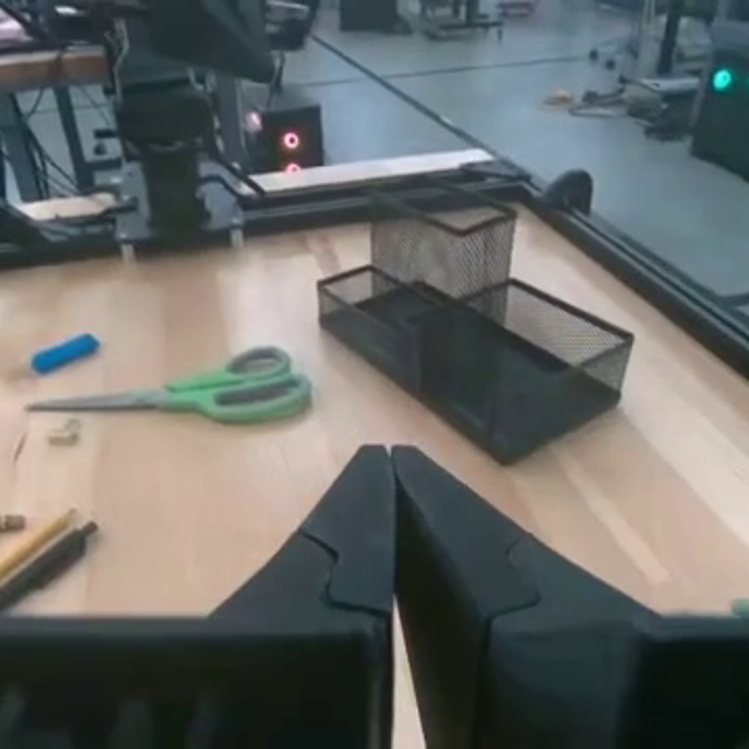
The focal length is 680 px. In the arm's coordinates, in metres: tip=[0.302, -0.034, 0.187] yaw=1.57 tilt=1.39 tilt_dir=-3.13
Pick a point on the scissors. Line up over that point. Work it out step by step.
Scissors: at (188, 392)
Where the gripper would land: below the picture
Error right in the picture: about -0.120 m
Error up in the picture: about 0.302 m
Picture right, in the arm's axes = (cos(yaw), sin(yaw)) = (cos(1.57), sin(1.57)) = (0.001, 1.000)
Picture up, in the arm's axes = (-sin(yaw), cos(yaw)) = (-1.000, 0.001)
Move = error right * picture right + error up * picture up = -0.120 * (0.001, 1.000) + 0.302 * (-1.000, 0.001) = (-0.302, -0.120) m
Target = tip + move = (0.302, -0.034) + (-0.302, -0.120) = (0.000, -0.154) m
Length of the move = sqrt((-0.302)^2 + (-0.120)^2) = 0.325 m
Lined up before moving (within 0.02 m)? 0.325 >= 0.02, so no
